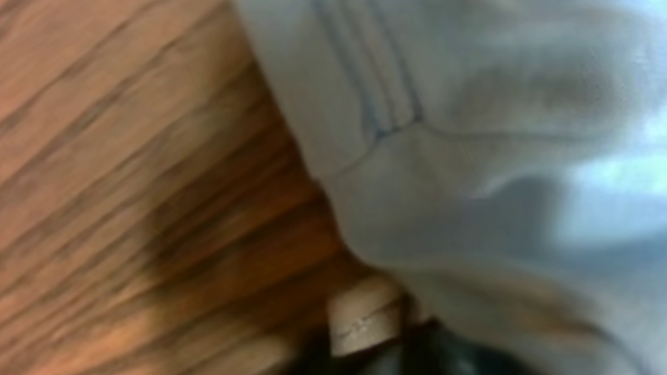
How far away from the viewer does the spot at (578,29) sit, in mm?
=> 69
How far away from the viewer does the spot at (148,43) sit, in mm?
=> 79
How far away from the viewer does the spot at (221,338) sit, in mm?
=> 97
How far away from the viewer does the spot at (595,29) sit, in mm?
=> 69
